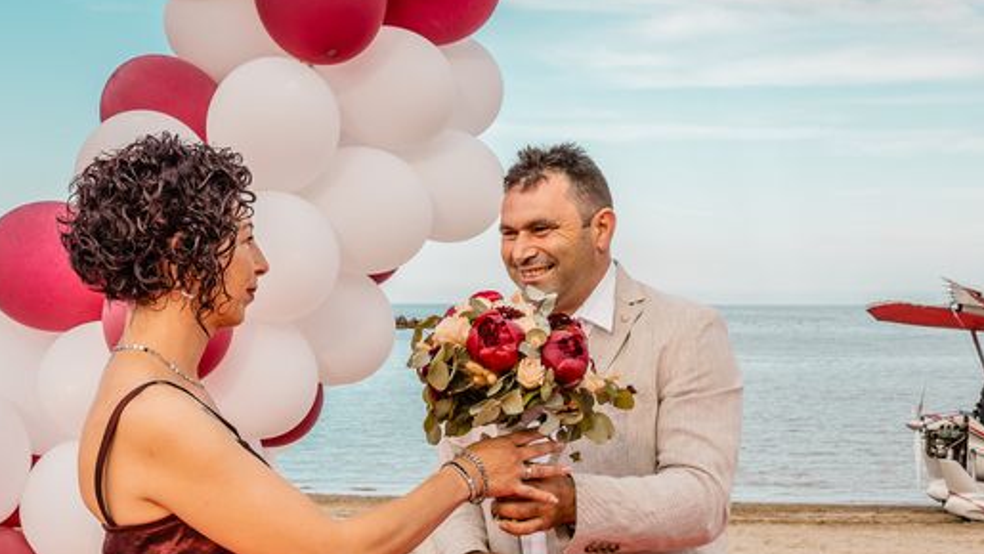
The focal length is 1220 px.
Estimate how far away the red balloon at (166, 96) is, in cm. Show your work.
Endpoints: (105, 83), (210, 101)
True span ≈ 35.4 cm
Span in the image = √((210 − 105)² + (101 − 83)²) = 107 px
Distance = focal length × true span / span in the image = 1220 × 35.4 / 107 = 403.6 cm
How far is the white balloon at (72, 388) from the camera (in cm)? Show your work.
Endpoints: (99, 322), (57, 439)
True span ≈ 36.7 cm
Span in the image = √((99 − 57)² + (439 − 322)²) = 124 px
Distance = focal length × true span / span in the image = 1220 × 36.7 / 124 = 361.1 cm
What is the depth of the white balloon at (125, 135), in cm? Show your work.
Endpoints: (74, 169), (198, 136)
True span ≈ 38.8 cm
Span in the image = √((198 − 74)² + (169 − 136)²) = 128 px
Distance = focal length × true span / span in the image = 1220 × 38.8 / 128 = 369.8 cm
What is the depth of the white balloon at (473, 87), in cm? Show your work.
Endpoints: (469, 38), (480, 135)
True span ≈ 37.7 cm
Span in the image = √((480 − 469)² + (135 − 38)²) = 98 px
Distance = focal length × true span / span in the image = 1220 × 37.7 / 98 = 469.3 cm
